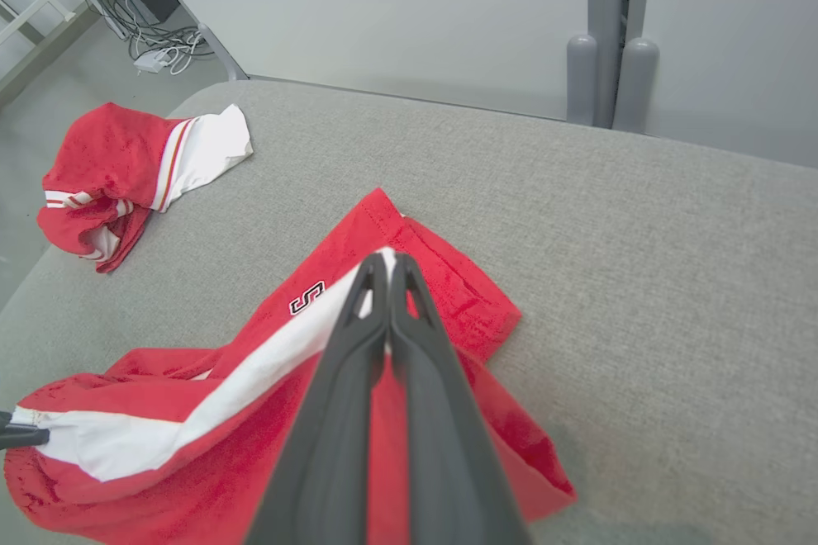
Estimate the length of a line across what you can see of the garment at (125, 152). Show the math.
True size ≈ 13.1 cm
Endpoints: (90, 111), (169, 204)
Size in pixels = √((169 − 90)² + (204 − 111)²) = 122 px
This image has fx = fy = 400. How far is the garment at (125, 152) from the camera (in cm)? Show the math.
Distance from the camera = focal length × true size ÷ size in pixels = 400 × 13.1 ÷ 122 = 43.0 cm
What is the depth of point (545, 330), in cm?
22.1
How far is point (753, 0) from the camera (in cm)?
37.5
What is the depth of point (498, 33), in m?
0.574
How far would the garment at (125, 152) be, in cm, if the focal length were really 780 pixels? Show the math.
Distance from the camera = focal length × true size ÷ size in pixels = 780 × 13.1 ÷ 122 = 83.8 cm
